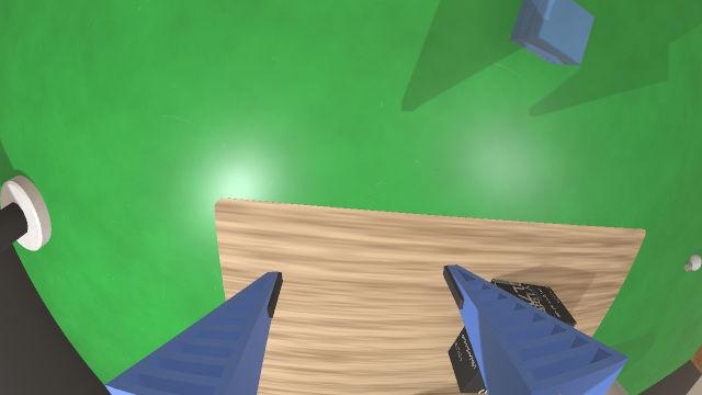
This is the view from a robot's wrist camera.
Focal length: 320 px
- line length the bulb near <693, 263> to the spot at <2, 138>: 37.1 in.
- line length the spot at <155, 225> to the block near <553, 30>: 13.7 in.
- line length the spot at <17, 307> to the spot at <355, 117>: 20.0 in.
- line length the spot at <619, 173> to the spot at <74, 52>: 20.6 in.
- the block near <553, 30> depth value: 6.2 in.
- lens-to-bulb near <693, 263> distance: 10.9 in.
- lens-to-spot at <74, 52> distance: 7.4 in.
